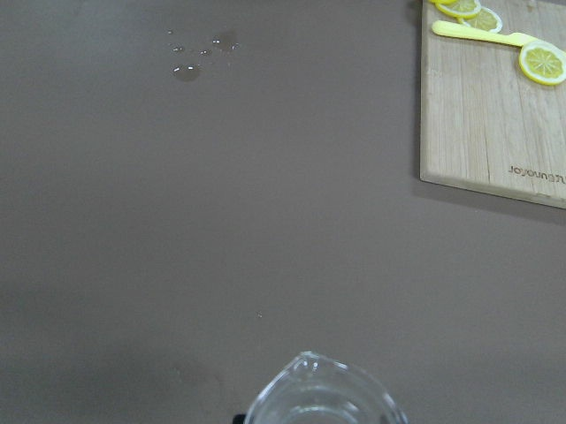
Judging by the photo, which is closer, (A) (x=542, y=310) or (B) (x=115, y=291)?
(B) (x=115, y=291)

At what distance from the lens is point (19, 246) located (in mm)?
344

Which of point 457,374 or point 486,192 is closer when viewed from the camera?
point 457,374

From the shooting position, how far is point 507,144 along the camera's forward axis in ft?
1.398

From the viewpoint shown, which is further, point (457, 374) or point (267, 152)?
point (267, 152)

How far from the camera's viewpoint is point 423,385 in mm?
321

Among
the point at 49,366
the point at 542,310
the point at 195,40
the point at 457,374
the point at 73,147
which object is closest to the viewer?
the point at 49,366

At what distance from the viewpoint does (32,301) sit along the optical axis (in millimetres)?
324

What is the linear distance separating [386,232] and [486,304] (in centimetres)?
10.5

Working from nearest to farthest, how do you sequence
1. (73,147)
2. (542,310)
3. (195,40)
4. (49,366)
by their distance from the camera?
(49,366) → (542,310) → (73,147) → (195,40)

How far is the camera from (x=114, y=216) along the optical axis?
36.5cm

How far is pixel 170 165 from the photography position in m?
0.396

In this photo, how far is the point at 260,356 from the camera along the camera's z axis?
0.321 m

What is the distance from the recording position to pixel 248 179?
15.62 inches

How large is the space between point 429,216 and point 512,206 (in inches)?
3.58

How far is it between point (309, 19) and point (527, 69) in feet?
0.872

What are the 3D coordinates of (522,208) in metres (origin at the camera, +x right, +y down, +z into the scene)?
(0.239, -0.003, 0.410)

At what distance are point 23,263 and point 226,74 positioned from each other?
277 mm

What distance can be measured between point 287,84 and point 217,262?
0.225 meters

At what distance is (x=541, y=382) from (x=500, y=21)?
16.91 inches

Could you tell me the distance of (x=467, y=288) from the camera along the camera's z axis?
36.4 cm

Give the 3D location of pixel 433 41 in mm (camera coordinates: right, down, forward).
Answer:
(181, -204, 494)

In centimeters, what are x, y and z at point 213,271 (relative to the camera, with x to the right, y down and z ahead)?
(-6.0, 5.2, 35.0)
